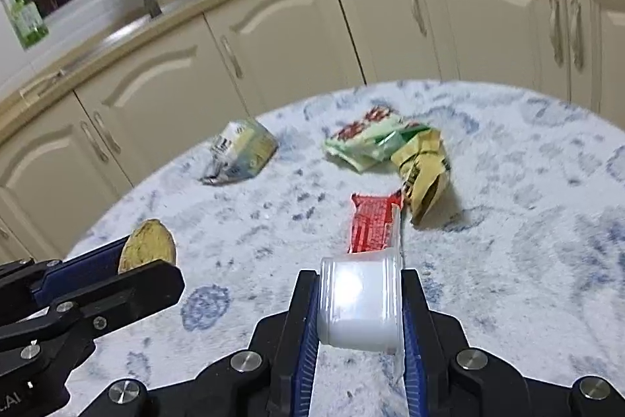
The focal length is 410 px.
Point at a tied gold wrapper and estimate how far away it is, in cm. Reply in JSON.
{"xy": [423, 167], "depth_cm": 24.6}
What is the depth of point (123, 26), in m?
1.316
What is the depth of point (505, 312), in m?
0.182
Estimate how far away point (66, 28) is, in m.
1.208
